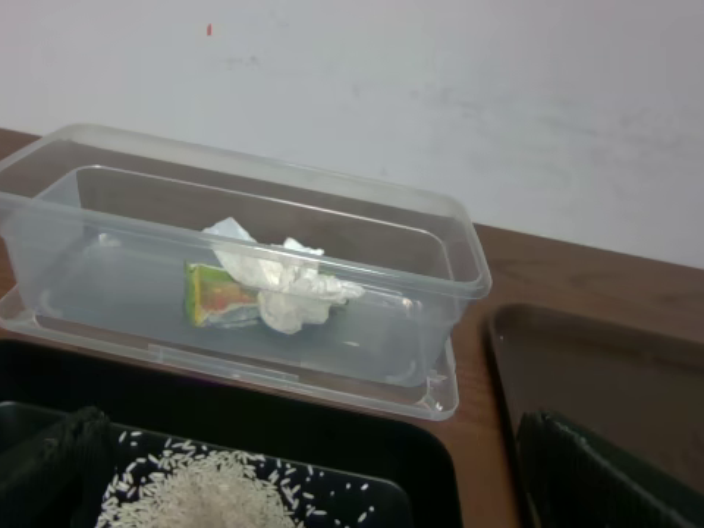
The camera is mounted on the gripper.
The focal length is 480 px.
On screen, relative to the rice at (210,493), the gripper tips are higher.
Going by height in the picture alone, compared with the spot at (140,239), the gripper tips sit lower.
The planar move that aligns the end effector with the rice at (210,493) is 5 centimeters left and 15 centimeters down.
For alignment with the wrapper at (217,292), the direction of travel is left.
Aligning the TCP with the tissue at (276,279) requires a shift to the left.
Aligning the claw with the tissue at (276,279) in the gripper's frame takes 2 centimeters left and 7 centimeters down.
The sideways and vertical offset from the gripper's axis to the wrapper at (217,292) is 6 centimeters left and 8 centimeters down.
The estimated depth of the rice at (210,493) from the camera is 25 centimeters.
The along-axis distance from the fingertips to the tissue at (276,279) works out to 19 centimeters.
